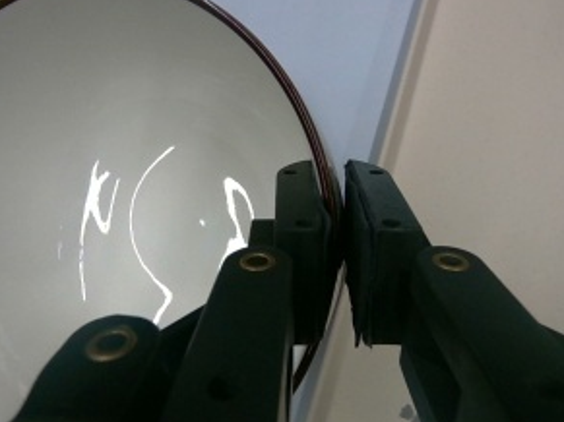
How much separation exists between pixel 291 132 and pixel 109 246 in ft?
0.27

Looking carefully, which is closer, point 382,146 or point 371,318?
point 371,318

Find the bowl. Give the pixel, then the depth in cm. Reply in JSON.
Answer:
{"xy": [84, 225], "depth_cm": 15.7}

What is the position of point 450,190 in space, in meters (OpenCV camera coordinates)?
(0.083, -0.010, 0.203)

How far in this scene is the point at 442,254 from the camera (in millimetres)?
76

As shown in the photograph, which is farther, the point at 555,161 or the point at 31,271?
the point at 555,161

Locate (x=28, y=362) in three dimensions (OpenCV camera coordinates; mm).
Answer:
(-85, 51, 142)

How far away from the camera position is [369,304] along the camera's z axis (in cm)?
8.3

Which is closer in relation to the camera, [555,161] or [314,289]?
[314,289]

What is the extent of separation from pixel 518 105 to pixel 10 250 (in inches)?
9.13

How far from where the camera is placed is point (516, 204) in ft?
0.64

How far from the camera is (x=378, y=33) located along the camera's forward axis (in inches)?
9.38

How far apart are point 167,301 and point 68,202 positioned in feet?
0.17

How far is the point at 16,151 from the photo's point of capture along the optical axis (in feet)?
0.47

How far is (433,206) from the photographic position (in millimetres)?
203

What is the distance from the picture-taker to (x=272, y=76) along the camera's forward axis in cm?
11.4

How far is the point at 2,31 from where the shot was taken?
0.12 meters
